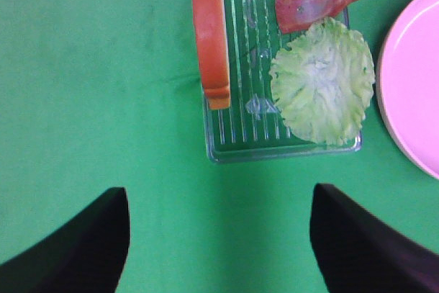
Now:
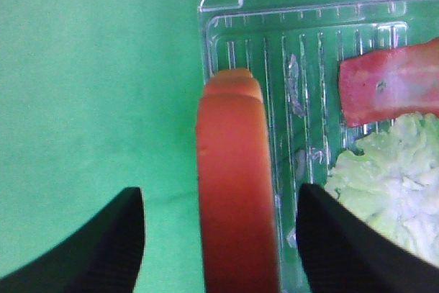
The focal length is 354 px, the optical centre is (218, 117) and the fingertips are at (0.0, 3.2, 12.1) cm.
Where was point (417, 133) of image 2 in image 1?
[321, 33]
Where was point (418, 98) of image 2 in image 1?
[320, 13]
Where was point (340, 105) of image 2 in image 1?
[276, 21]
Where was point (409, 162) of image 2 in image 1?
[318, 51]
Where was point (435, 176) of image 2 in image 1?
[331, 54]
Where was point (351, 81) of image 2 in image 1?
[281, 4]
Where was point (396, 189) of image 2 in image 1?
[312, 70]
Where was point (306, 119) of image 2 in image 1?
[256, 30]
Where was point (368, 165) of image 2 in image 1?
[295, 56]
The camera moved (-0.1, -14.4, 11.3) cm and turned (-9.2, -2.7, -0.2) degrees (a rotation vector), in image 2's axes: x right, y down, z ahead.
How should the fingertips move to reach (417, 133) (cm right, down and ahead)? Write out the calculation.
Same point in image 1: (321, 33)
Lens distortion: small
Without the rotation = (321, 33) rotated by (9.2, 2.7, 0.2) degrees = (346, -31)
Disparity in y = -31 - 133 = -164 px
Pixels from centre = -31 - 117 = -148 px
Depth = (focal length * move down - pixels from centre * move ahead) / disparity = (354 * (-14.4) - (-148) * 11.3) / (-164) = (-5097.6 - (-1672.4)) / (-164) = -3425.2 / (-164) = 20.9 cm
Right of the camera: about 11.6 cm
Down from the camera: about 0.9 cm
Offset = (right, down, depth) - fingertips = (11.6, 0.9, 20.9) - (0.0, 3.2, 12.1) = (11.6, -2.3, 8.8) cm
If I closed now, would that point be between the fingertips? no
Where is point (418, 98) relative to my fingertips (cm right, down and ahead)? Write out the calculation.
Same point in image 1: (320, 13)
Lens distortion: small
Without the rotation = (320, 13) rotated by (9.2, 2.7, 0.2) degrees = (346, -54)
Disparity in y = -54 - 98 = -152 px
Pixels from centre = -54 - 117 = -171 px
Depth = (focal length * move down - pixels from centre * move ahead) / disparity = (354 * (-14.4) - (-171) * 11.3) / (-152) = (-5097.6 - (-1932.3)) / (-152) = -3165.3 / (-152) = 20.8 cm
Right of the camera: about 11.5 cm
Down from the camera: about -1.1 cm
Offset = (right, down, depth) - fingertips = (11.5, -1.1, 20.8) - (0.0, 3.2, 12.1) = (11.5, -4.3, 8.7) cm
If I closed now, would that point be between the fingertips? no
